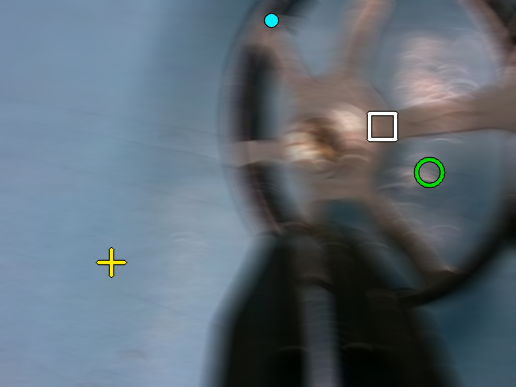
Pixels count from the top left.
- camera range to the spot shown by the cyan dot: 4.1 inches.
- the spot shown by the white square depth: 3.5 inches.
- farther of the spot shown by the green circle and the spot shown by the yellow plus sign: The spot shown by the yellow plus sign.
